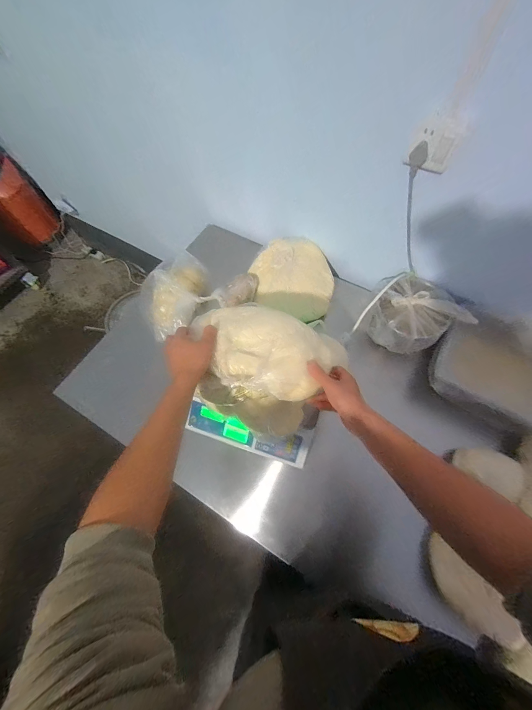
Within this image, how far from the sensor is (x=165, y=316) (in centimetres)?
81.0

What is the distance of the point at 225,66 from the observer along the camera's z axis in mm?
804

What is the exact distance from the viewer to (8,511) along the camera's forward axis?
1.491 m

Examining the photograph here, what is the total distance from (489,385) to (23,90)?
227.8 cm

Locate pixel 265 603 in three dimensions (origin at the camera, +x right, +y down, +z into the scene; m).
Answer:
(0.000, 0.552, 0.616)

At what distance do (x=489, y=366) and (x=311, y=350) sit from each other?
512 millimetres

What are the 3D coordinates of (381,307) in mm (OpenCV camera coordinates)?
(324, -132, 776)

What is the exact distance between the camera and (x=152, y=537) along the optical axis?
1.122ft

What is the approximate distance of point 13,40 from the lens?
117.0 centimetres

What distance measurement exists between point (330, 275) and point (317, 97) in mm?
456

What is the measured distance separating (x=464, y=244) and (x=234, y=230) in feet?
2.829

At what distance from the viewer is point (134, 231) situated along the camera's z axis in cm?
164.1

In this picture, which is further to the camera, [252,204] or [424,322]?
[252,204]

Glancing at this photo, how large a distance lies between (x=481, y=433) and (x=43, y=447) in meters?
2.358

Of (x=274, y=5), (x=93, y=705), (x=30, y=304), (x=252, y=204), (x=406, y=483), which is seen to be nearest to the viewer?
(x=93, y=705)

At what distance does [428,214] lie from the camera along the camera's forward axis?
69.3cm

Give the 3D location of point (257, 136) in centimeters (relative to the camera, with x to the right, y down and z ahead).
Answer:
(-2.8, -71.0, 90.3)

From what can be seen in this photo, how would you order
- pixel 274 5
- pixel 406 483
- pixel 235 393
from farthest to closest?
pixel 274 5, pixel 235 393, pixel 406 483

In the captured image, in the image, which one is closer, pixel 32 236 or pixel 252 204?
pixel 252 204

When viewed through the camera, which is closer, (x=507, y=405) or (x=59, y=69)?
(x=507, y=405)

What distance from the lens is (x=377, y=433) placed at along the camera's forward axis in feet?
1.463

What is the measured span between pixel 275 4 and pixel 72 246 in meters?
2.103

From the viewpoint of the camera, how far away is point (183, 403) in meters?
0.456
